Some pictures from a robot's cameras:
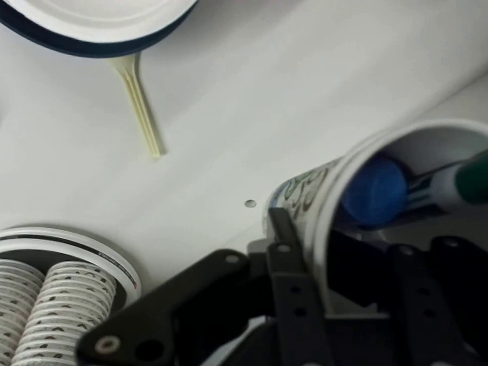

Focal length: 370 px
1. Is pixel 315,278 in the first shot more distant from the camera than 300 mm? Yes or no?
No
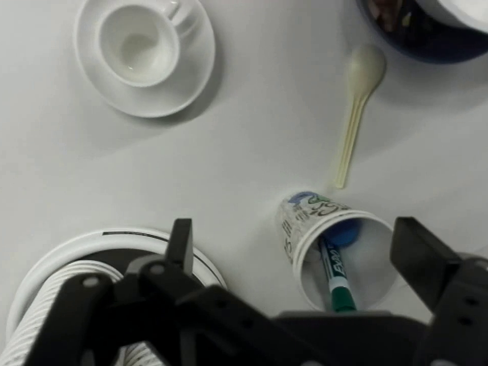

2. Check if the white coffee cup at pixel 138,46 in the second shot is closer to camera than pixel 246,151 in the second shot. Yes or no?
Yes
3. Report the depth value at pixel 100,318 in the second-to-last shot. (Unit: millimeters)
About 439 mm
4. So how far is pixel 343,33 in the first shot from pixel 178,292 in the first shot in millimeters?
About 296 mm
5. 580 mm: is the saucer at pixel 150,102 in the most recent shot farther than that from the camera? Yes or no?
No
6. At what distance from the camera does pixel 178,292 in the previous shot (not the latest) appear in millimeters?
About 101 mm
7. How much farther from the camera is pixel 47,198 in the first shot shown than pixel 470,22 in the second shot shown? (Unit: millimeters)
151 mm
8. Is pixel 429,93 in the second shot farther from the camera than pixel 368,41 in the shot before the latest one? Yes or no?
Yes
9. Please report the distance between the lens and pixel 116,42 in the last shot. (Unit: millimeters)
About 311 mm
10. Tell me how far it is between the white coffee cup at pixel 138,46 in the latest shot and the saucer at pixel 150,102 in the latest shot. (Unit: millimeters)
About 50 mm
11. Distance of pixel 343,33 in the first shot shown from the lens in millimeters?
About 328 mm
